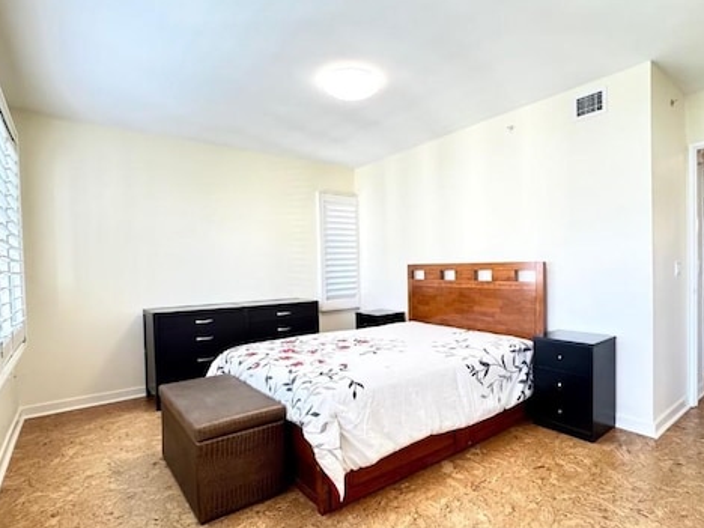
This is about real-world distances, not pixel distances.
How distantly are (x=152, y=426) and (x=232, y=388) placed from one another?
1387 millimetres

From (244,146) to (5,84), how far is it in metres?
2.05

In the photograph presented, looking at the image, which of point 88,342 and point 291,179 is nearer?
point 88,342

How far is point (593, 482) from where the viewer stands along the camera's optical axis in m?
2.24

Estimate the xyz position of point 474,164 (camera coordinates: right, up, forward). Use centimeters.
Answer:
(128, 101, 420)

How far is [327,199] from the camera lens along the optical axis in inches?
223

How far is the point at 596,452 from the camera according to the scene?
2619mm

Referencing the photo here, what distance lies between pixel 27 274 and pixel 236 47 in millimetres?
2849

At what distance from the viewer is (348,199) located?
230 inches

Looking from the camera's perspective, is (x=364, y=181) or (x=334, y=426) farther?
(x=364, y=181)

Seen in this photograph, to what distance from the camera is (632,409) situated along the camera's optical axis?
2.93 metres

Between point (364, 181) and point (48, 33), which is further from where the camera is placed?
point (364, 181)

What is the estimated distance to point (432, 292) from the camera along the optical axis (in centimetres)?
452

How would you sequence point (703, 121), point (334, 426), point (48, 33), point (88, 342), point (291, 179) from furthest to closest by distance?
point (291, 179) → point (88, 342) → point (703, 121) → point (48, 33) → point (334, 426)

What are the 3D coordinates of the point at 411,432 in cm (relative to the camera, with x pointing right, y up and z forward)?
(36, -98, 235)

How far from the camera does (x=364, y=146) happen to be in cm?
494

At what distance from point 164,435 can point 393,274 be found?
331 cm

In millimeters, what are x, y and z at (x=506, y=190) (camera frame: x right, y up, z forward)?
(1494, 699, 3882)

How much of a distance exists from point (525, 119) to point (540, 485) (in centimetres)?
299

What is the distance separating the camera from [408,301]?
489 cm

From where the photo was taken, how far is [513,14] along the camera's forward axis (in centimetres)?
234

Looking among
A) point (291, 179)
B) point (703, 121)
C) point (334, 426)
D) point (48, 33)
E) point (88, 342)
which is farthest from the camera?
point (291, 179)

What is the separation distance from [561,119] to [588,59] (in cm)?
62
